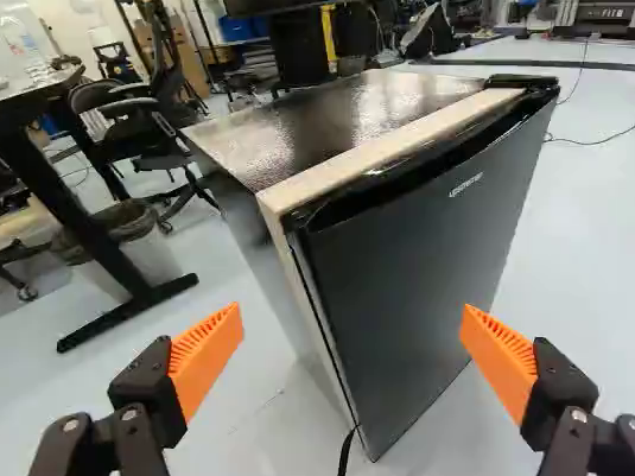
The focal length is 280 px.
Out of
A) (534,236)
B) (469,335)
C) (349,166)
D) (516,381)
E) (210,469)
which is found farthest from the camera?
(534,236)

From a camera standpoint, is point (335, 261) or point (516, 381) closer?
point (516, 381)

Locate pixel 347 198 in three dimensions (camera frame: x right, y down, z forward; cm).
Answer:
(2.9, -3.7, 27.1)

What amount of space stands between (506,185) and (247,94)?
4269mm

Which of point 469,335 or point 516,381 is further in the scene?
point 469,335

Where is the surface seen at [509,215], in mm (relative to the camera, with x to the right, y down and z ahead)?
(359, -42, 489)

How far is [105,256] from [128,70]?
254.3 centimetres

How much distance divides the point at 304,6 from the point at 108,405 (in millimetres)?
4026

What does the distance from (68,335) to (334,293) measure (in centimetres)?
144.3

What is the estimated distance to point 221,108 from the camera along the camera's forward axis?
3927 mm

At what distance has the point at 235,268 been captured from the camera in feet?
4.684

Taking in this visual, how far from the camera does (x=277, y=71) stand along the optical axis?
171.83 inches

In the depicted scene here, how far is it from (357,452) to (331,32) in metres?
4.701

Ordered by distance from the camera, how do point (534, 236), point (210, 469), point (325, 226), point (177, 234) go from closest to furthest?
1. point (325, 226)
2. point (210, 469)
3. point (534, 236)
4. point (177, 234)

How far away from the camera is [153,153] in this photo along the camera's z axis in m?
1.576

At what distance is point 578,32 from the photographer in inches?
156.96

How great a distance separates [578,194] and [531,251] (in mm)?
610

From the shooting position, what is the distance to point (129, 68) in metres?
2.864

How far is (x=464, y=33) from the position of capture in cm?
506.4

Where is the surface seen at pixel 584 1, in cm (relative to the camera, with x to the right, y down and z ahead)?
(419.7, -375.9, 392.7)

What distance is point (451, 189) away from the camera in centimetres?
33.5

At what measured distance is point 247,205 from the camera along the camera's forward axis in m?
0.352

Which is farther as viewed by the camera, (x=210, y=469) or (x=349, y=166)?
(x=210, y=469)
